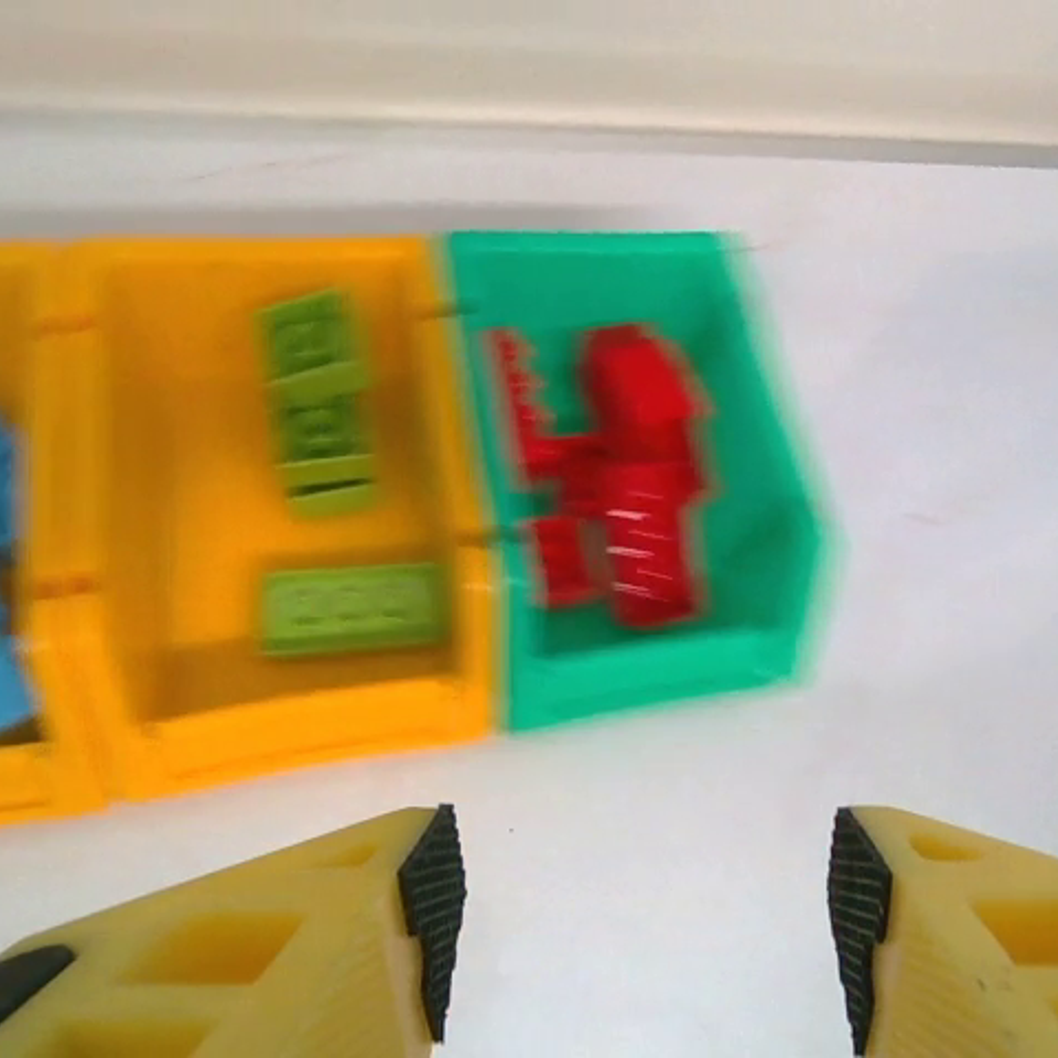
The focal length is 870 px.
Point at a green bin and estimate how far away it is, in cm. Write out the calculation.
Position in the image: (651, 673)
Edge pixels: (598, 233), (675, 700)
Size in the image = √((675 - 598)² + (700 - 233)²) = 473 px
Physical size ≈ 18.4 cm
Distance from the camera = focal length × physical size / size in the image = 870 × 18.4 / 473 = 33.8 cm
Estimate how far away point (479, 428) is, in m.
0.30
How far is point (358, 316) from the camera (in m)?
0.33
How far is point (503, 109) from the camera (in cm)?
46.7
